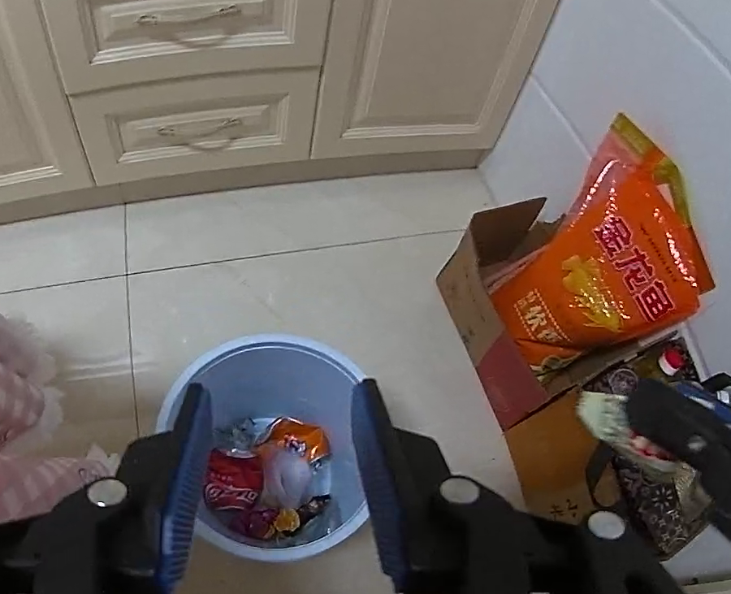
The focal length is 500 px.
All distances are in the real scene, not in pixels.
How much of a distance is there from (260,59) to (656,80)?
60.0cm

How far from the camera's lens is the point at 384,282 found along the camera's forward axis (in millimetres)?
932

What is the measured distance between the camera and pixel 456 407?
0.84m

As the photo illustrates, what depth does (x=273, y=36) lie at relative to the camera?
25.70 inches

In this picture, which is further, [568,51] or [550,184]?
[550,184]

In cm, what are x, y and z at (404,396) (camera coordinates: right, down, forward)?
(6.8, 16.6, 83.4)

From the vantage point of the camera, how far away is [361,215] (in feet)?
3.26

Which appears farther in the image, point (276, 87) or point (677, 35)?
point (276, 87)

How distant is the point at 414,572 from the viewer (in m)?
0.07

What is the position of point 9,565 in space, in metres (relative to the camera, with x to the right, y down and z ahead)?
(-0.053, 0.044, 0.055)

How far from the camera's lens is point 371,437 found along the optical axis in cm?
10.5

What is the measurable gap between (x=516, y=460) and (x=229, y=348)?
21.10 inches

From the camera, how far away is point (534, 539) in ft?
0.25

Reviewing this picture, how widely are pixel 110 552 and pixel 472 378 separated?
85.1 cm

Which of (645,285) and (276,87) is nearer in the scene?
(645,285)

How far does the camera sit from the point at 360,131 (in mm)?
894

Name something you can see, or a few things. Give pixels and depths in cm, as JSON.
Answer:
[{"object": "crushed red can", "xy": [234, 483], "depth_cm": 65.8}, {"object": "cardboard box", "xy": [469, 288], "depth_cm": 79.1}, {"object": "orange bag", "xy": [607, 263], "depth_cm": 67.4}, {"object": "light blue round bin", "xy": [192, 369], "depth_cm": 50.9}, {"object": "tiled floor", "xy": [274, 263], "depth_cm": 90.2}, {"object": "orange foil packet", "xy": [302, 440], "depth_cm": 70.2}]

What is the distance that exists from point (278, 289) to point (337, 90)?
0.36m
